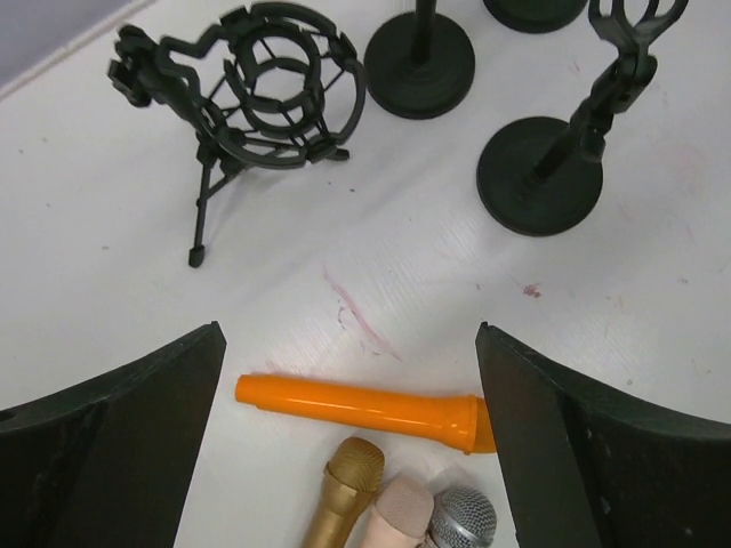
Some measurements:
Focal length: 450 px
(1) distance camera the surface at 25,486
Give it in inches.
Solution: 2.5 in
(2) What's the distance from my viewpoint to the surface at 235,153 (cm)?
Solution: 25.2 cm
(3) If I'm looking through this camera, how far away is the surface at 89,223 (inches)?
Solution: 17.3 in
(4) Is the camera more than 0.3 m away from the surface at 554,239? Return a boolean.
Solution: True
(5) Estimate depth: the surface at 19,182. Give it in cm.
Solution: 45.0 cm
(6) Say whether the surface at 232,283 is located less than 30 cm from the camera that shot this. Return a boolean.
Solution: False
